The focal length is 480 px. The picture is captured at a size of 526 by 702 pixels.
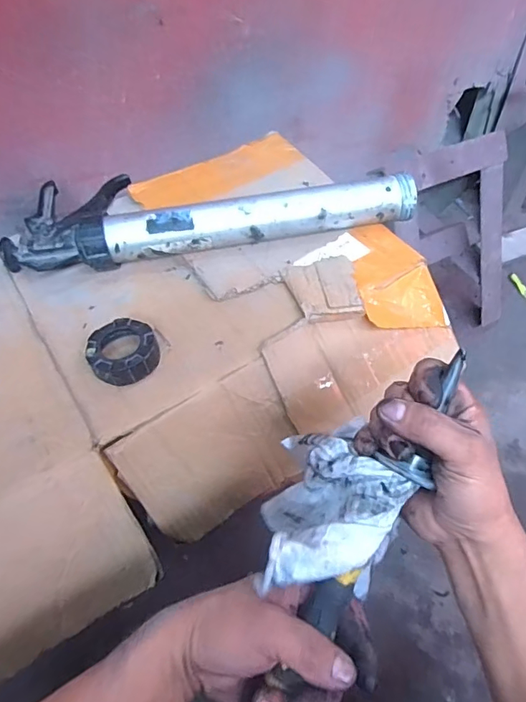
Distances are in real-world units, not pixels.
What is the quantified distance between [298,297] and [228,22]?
0.41m

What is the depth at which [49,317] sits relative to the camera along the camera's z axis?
1.758 feet

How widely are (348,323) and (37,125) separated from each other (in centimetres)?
48.7

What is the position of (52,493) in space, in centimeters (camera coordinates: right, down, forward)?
(-17.9, 12.2, 43.3)

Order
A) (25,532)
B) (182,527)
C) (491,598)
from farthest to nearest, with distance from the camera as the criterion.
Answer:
1. (182,527)
2. (25,532)
3. (491,598)

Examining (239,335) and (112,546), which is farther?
(239,335)

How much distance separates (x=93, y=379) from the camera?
0.49 metres

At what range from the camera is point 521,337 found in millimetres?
897

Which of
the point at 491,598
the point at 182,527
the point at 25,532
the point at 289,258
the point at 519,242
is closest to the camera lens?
the point at 491,598

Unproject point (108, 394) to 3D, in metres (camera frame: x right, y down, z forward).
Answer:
(-0.145, 0.041, 0.472)

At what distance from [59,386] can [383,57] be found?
75.3 centimetres

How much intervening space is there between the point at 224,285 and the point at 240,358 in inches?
3.91

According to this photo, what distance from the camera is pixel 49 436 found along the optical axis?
453 millimetres

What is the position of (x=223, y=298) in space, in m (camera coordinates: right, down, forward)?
(-0.042, -0.059, 0.540)

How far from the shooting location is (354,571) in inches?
12.15

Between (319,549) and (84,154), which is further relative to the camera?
(84,154)

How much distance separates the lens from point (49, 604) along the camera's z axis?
1.426 feet

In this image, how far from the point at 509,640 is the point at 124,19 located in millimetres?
735

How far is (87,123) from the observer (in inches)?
26.43

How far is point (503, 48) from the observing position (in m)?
0.93

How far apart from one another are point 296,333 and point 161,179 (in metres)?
0.33

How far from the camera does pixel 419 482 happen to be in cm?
29.5

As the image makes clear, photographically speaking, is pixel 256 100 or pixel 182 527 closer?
pixel 182 527
